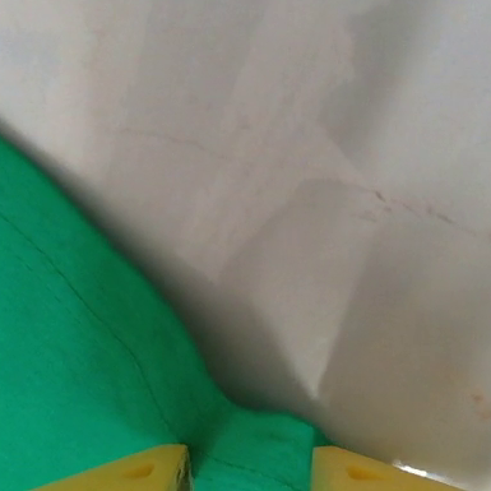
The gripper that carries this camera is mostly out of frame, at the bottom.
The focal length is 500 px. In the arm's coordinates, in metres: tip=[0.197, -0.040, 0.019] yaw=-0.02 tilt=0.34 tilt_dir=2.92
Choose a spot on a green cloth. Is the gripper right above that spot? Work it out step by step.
Green cloth: at (12, 360)
Where the gripper would land: (258, 452)
Gap right in the picture ~ -0.059 m
Gap up in the picture ~ 0.008 m
Picture right, in the arm's axes = (cos(yaw), sin(yaw)) = (cos(-0.02), sin(-0.02)) = (1.000, -0.020)
Picture up, in the arm's axes = (-sin(yaw), cos(yaw)) = (0.020, 1.000)
Move = gap right * picture right + gap up * picture up = -0.059 * (1.000, -0.020) + 0.008 * (0.020, 1.000) = (-0.059, 0.009) m
Target = tip + move = (0.197, -0.040) + (-0.059, 0.009) = (0.138, -0.031) m
Length of the move = sqrt((-0.059)**2 + 0.009**2) = 0.060 m
Lined up (within 0.02 m)? 0.060 >= 0.02, so no
